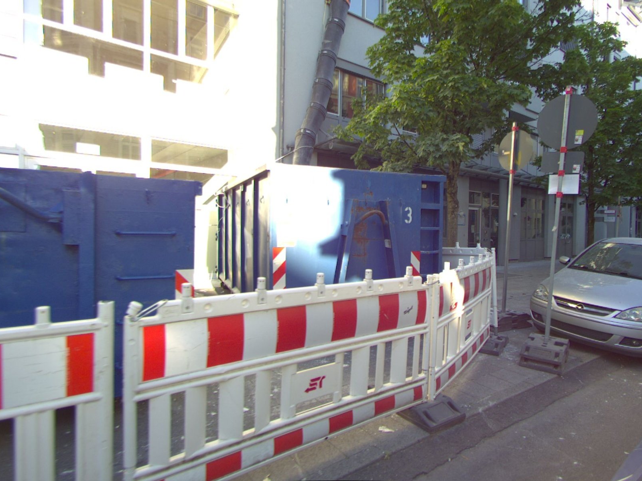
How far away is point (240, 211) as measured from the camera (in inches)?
248

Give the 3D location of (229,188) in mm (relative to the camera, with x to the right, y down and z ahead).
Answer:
(-1657, -923, 7356)

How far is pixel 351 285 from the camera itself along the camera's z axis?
4795 millimetres

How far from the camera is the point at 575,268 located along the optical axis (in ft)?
18.2

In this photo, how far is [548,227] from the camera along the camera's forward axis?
63.6 feet

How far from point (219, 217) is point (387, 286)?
5.22 metres

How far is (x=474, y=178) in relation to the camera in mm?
15720

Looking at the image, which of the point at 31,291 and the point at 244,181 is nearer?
the point at 31,291

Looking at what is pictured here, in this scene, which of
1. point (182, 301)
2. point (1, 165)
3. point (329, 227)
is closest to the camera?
point (1, 165)

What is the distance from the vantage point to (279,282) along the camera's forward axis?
4427mm

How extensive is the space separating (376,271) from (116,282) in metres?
2.92

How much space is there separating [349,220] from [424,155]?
380cm

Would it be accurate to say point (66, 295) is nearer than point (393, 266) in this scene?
Yes

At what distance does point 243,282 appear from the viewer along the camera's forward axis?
6.24 metres

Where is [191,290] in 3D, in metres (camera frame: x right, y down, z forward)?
(-2.81, 1.04, 8.86)

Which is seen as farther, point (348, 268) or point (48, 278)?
point (348, 268)

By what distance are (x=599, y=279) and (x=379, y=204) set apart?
3006 millimetres

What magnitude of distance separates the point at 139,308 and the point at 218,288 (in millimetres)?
2254

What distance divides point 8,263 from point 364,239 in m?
3.36

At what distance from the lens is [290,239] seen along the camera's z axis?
4.51 metres

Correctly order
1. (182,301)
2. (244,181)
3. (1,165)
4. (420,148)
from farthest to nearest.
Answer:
(182,301) > (420,148) > (244,181) > (1,165)

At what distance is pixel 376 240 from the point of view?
4.91 meters

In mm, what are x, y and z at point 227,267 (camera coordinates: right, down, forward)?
(-1824, 508, 7948)
